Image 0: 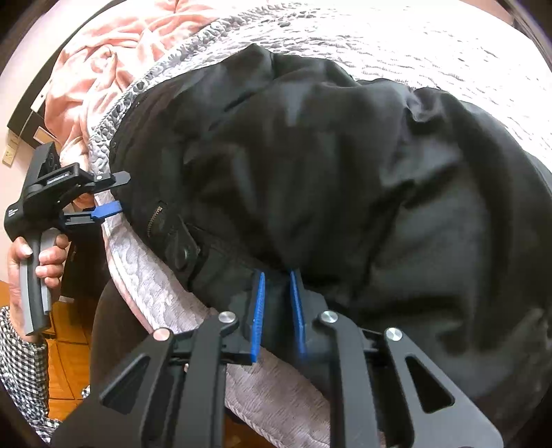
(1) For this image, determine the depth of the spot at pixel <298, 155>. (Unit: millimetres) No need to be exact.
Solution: 117 millimeters
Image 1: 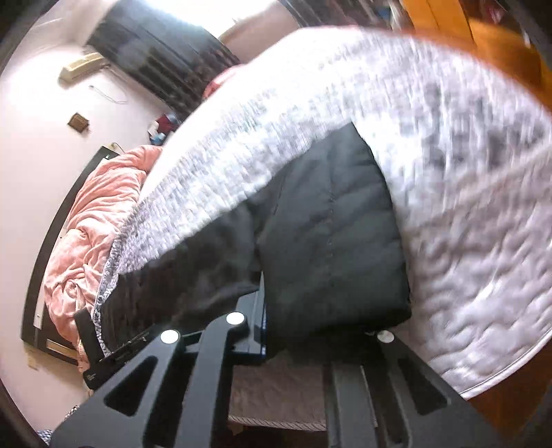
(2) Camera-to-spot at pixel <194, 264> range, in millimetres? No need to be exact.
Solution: 277 millimeters
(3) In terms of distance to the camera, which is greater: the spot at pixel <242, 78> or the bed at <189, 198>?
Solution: the spot at pixel <242, 78>
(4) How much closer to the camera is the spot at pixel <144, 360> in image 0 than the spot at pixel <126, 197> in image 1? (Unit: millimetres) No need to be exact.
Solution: 977 millimeters
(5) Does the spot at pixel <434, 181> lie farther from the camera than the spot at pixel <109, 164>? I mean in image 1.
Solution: no
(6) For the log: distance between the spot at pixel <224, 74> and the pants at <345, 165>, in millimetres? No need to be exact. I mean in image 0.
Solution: 155 millimeters
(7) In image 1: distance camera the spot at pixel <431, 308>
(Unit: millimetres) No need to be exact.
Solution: 107 millimeters
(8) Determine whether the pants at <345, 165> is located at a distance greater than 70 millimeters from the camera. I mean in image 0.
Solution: yes
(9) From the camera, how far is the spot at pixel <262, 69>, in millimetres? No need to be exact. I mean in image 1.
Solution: 721 millimeters
